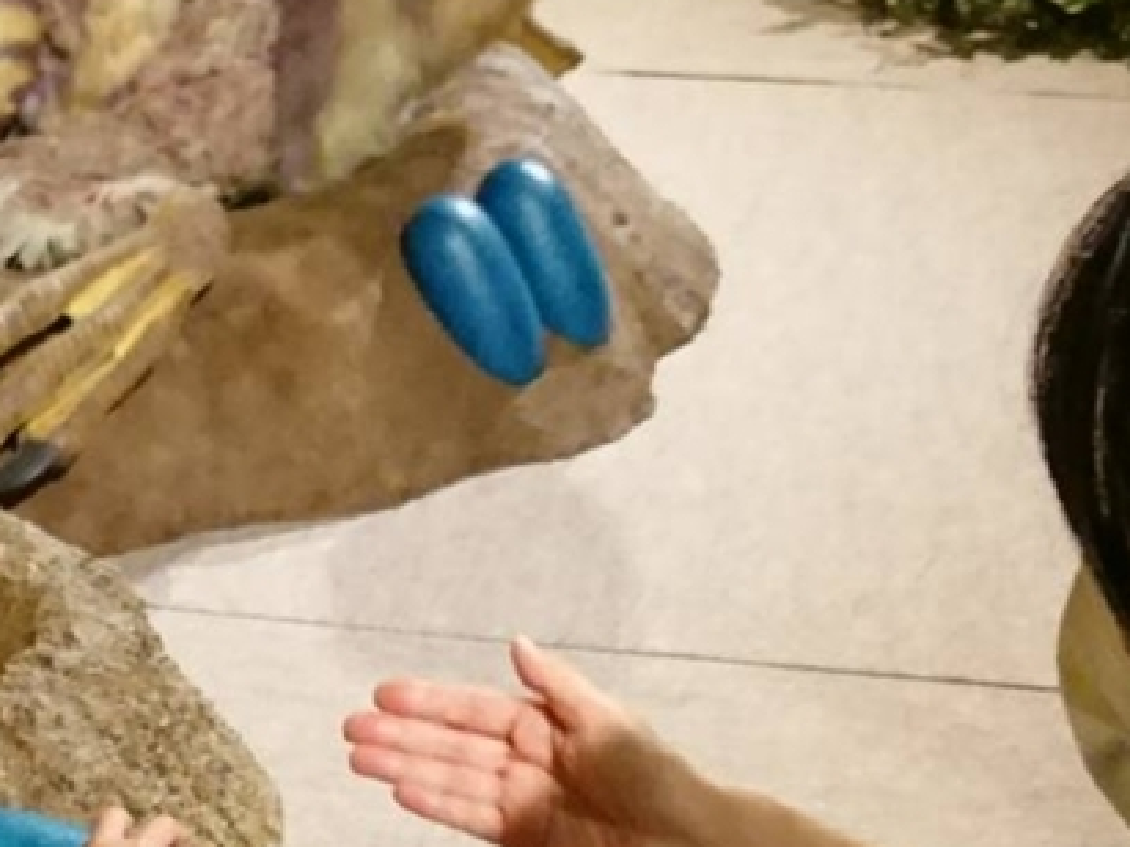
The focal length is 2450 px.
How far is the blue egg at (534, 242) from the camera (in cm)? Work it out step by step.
Opposite edges: (501, 162), (602, 346)
Actual size ≈ 20.7 cm
Size in the image = sqrt((602 - 501)^2 + (346 - 162)^2) = 210 px
Depth = focal length * actual size / size in the image = 2450 * 20.7 / 210 = 241.5 cm
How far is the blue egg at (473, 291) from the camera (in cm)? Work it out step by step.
Opposite edges: (430, 199), (525, 386)
Actual size ≈ 20.1 cm
Size in the image = sqrt((525 - 430)^2 + (386 - 199)^2) = 210 px
Depth = focal length * actual size / size in the image = 2450 * 20.1 / 210 = 234.5 cm
